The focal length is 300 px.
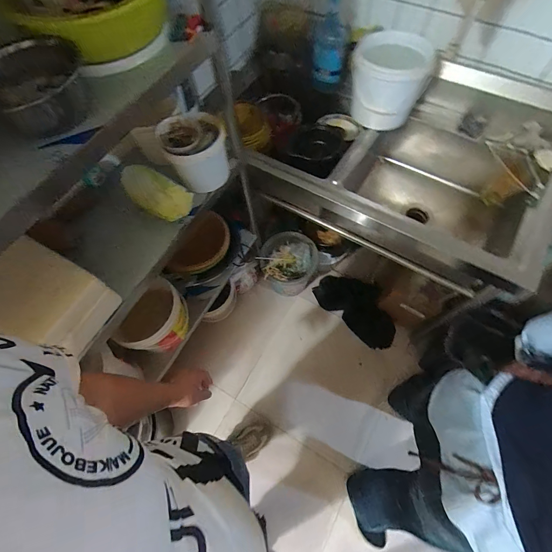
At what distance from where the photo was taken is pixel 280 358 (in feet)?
5.131

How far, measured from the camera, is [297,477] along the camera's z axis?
4.345ft

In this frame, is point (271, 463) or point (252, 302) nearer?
point (271, 463)

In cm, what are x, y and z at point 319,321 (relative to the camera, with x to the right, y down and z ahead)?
(23.1, 23.9, 162.1)

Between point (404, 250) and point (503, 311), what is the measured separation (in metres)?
0.413

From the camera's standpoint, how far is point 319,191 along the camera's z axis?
3.313 feet

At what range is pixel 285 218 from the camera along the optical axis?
1541mm

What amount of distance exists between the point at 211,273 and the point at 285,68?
827 mm

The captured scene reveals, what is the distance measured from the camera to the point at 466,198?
45.12 inches

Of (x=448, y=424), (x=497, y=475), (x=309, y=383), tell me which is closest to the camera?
(x=497, y=475)

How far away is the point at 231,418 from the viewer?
1.392 m

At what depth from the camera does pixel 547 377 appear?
1.381 feet

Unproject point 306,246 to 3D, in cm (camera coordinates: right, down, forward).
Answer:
(14.9, -14.6, 148.8)

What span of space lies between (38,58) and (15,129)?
13.3 cm

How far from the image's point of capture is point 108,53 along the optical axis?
61.7 cm

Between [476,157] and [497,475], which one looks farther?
[476,157]

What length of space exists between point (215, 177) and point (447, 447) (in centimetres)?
82.5

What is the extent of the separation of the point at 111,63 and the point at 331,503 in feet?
5.304

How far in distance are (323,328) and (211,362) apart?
595mm

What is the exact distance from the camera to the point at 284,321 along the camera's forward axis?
163.2cm

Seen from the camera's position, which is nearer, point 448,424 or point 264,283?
point 448,424

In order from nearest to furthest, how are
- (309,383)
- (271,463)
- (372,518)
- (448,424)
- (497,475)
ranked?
(497,475), (448,424), (372,518), (271,463), (309,383)

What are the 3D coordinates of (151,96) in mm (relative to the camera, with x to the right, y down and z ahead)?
(-277, -401, 680)
